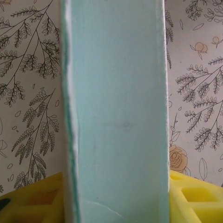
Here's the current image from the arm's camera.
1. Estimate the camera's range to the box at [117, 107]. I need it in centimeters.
6.6 cm.
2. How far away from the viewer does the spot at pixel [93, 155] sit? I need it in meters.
0.064 m.
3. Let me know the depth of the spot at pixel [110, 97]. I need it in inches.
2.6 in.
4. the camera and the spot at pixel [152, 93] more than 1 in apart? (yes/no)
Yes.
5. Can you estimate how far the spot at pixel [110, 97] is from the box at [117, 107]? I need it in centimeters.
0.4 cm.
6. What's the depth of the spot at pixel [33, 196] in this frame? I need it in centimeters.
7.0 cm.
